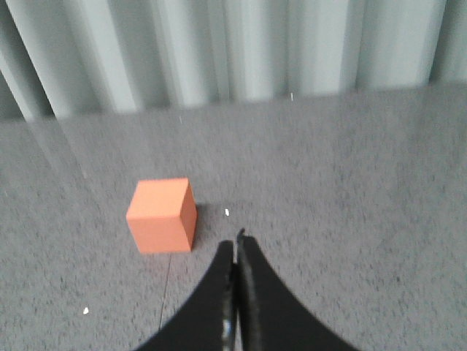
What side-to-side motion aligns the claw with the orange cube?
left by 0.079 m
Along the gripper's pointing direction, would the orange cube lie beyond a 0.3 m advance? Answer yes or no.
no
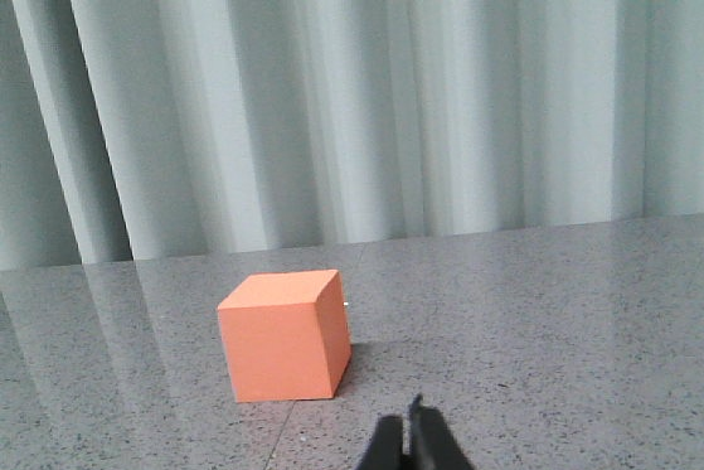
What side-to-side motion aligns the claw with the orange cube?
left by 0.071 m
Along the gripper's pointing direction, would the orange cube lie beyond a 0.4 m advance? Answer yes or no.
no
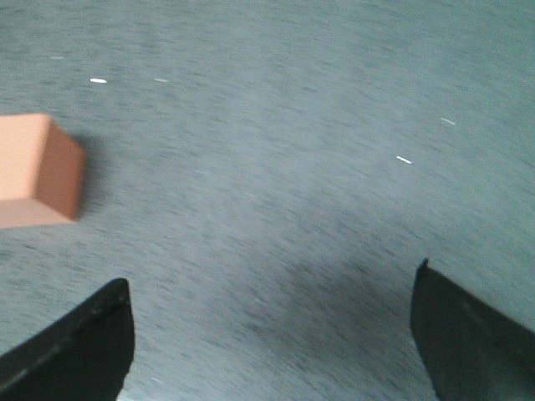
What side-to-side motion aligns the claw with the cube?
left by 0.148 m
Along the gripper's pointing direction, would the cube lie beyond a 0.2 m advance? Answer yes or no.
no
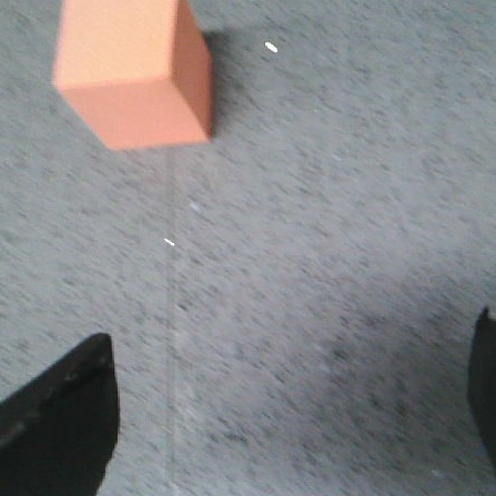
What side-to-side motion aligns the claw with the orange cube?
left by 0.078 m
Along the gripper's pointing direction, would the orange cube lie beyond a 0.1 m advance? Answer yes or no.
yes
